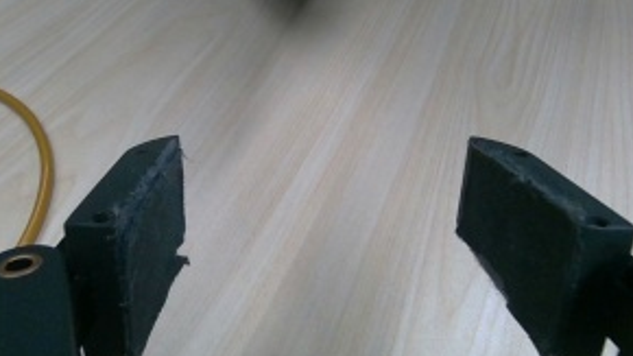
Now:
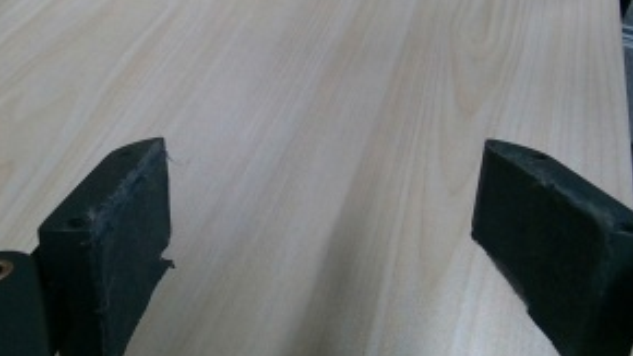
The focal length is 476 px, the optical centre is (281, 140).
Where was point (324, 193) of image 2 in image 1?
[353, 222]
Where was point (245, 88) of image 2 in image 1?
[284, 119]
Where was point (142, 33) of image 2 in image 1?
[192, 62]
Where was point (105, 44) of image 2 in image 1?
[158, 70]
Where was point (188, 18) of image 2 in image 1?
[234, 49]
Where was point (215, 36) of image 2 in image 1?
[258, 68]
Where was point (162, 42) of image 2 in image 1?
[210, 71]
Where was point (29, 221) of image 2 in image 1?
hidden
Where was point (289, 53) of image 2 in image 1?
[325, 88]
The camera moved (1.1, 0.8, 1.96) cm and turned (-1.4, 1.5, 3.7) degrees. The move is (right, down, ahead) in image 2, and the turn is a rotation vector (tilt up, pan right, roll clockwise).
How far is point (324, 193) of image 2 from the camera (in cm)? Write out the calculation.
Same point in image 1: (353, 222)
Lens distortion: small
Corrected for the turn = (353, 222) rotated by (1.4, -1.5, -3.7) degrees = (345, 205)
Disparity in x = 345 - 324 = 21 px
Pixels from centre = 345 - 281 = 64 px
Depth = (focal length * move right - pixels from centre * move ahead) / disparity = (476 * 1.1 - 64 * 1.96) / 21 = (523.6 - 125.44) / 21 = 398.16 / 21 = 19.0 cm
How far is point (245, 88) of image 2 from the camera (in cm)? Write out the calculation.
Same point in image 1: (284, 119)
Lens distortion: small
Corrected for the turn = (284, 119) rotated by (1.4, -1.5, -3.7) degrees = (270, 108)
Disparity in x = 270 - 245 = 25 px
Pixels from centre = 270 - 281 = -11 px
Depth = (focal length * move right - pixels from centre * move ahead) / disparity = (476 * 1.1 - (-11) * 1.96) / 25 = (523.6 - (-21.56)) / 25 = 545.16 / 25 = 21.8 cm
